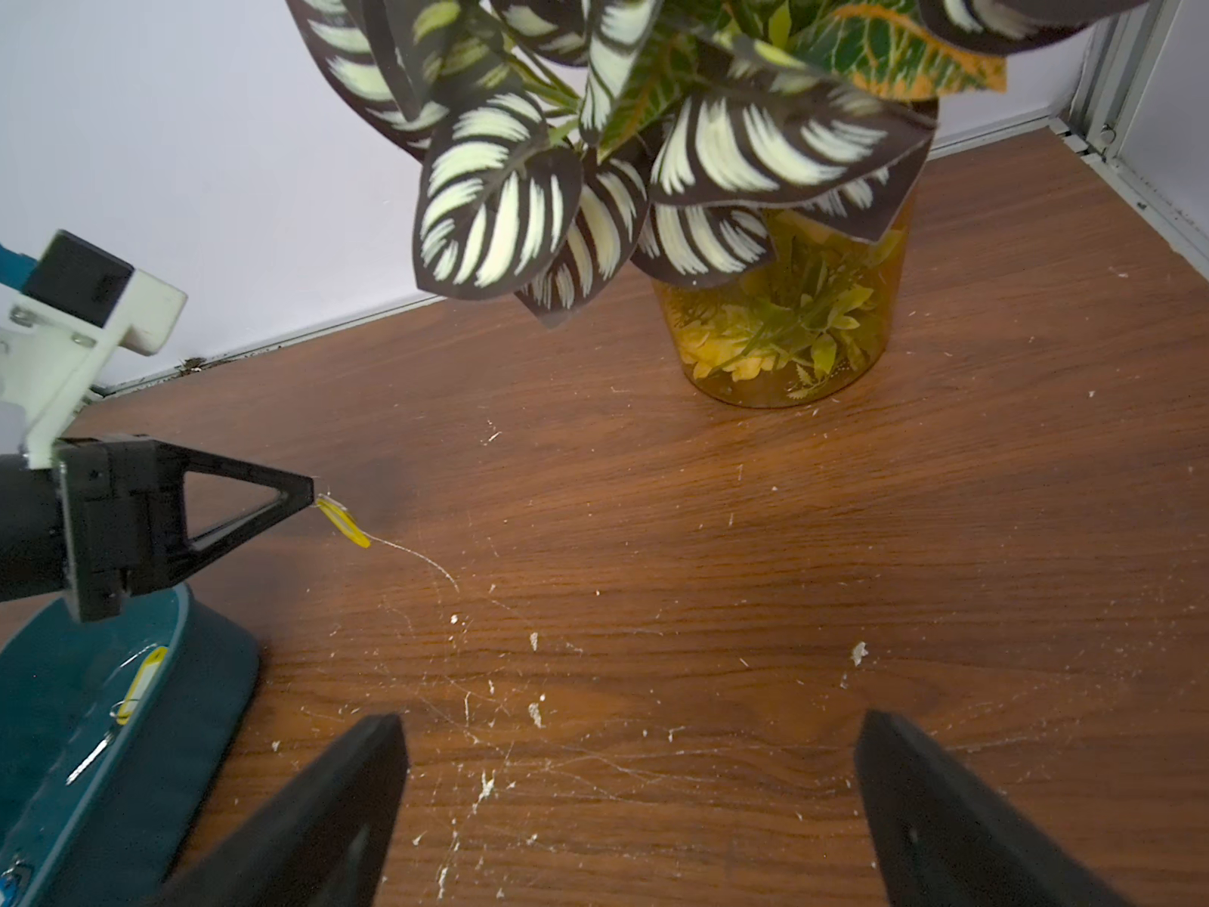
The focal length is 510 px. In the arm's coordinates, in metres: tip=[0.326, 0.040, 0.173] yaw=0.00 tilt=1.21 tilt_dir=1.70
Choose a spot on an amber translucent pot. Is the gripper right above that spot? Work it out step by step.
Amber translucent pot: at (780, 335)
Spot straight below the gripper: (753, 854)
Error right in the picture ≈ 0.060 m
Error up in the picture ≈ 0.211 m
Picture right, in the arm's axes = (cos(yaw), sin(yaw)) = (cos(0.00), sin(0.00)) = (1.000, 0.000)
Picture up, in the arm's axes = (-sin(yaw), cos(yaw)) = (0.000, 1.000)
Move = error right · picture right + error up · picture up = 0.060 · (1.000, 0.000) + 0.211 · (0.000, 1.000) = (0.060, 0.211) m
Target = tip + move = (0.326, 0.040) + (0.060, 0.211) = (0.386, 0.251) m
Distance to move = √(0.060² + 0.211²) = 0.219 m
Lined up (within 0.02 m)? 0.219 ≥ 0.02, so no
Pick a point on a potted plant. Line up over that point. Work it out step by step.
Potted plant: at (731, 156)
Spot straight below the gripper: (753, 854)
Error right in the picture ≈ 0.040 m, after correcting for the viewing angle (in raw pixels, the point is left of the landing spot)
Error up in the picture ≈ 0.100 m
Picture right, in the arm's axes = (cos(yaw), sin(yaw)) = (cos(0.00), sin(0.00)) = (1.000, 0.000)
Picture up, in the arm's axes = (-sin(yaw), cos(yaw)) = (0.000, 1.000)
Move = error right · picture right + error up · picture up = 0.040 · (1.000, 0.000) + 0.100 · (0.000, 1.000) = (0.040, 0.100) m
Target = tip + move = (0.326, 0.040) + (0.040, 0.100) = (0.366, 0.140) m
Distance to move = √(0.040² + 0.100²) = 0.108 m
Lined up before the move (within 0.02 m)? 0.108 ≥ 0.02, so no
